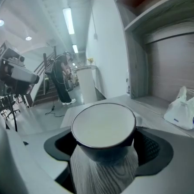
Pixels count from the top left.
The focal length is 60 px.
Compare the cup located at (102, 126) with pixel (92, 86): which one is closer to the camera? the cup located at (102, 126)
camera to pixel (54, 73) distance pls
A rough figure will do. 52 inches
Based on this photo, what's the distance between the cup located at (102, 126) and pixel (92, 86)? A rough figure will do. 48 inches
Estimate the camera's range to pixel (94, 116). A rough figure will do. 5 inches
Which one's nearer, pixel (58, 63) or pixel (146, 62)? pixel (146, 62)
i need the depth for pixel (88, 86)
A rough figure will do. 50 inches
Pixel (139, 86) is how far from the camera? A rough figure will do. 11 inches
